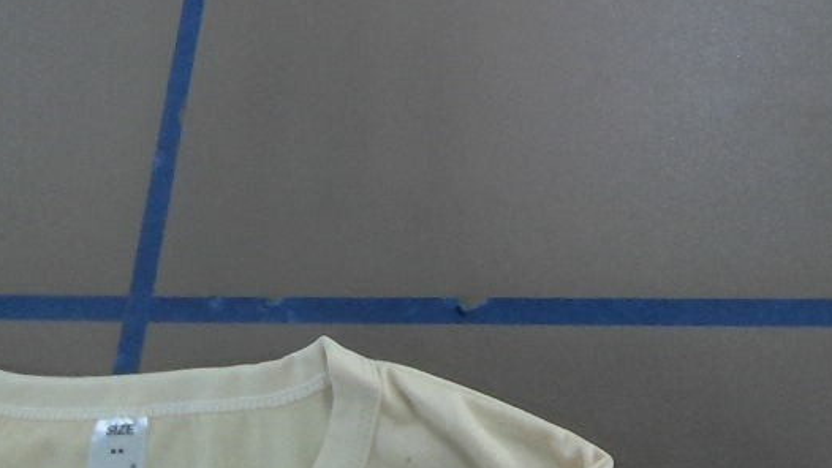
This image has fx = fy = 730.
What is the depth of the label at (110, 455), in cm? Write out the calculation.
Physical size ≈ 2.1 cm
Edges: (88, 453), (143, 460)
Apparent size = √((143 - 88)² + (460 - 453)²) = 55 px
Depth = focal length · physical size / apparent size = 730 · 2.1 / 55 = 27.9 cm
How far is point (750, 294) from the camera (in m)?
0.265
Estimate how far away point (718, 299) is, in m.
0.266
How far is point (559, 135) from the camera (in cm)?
29.6
